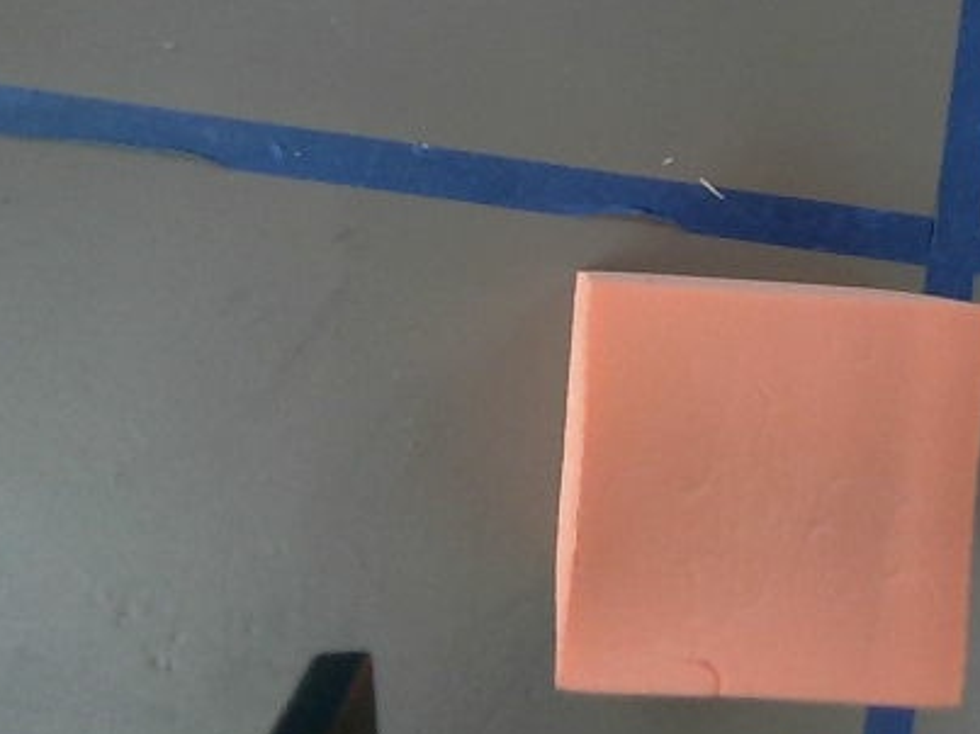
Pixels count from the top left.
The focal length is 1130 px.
Q1. What is the lateral distance, with direction, from the gripper tips to the orange block?
A1. Looks like 0.4 in right.

Q2. From this vantage point, how far off is the orange block?
A2. I'd say 6.6 in.

